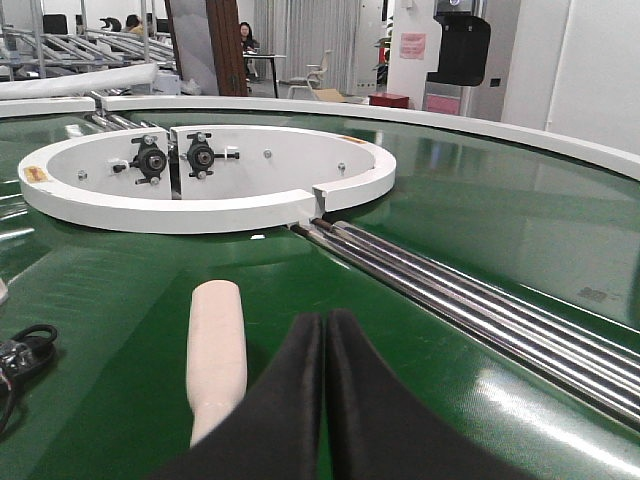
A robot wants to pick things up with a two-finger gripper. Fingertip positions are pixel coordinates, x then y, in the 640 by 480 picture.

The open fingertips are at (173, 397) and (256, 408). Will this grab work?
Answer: Yes

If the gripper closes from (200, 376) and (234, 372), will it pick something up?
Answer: No

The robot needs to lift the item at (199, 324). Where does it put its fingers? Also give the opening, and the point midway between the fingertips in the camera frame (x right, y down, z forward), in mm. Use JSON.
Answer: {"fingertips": [[171, 378], [261, 369]], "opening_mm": 62, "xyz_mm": [-73, 107, 348]}

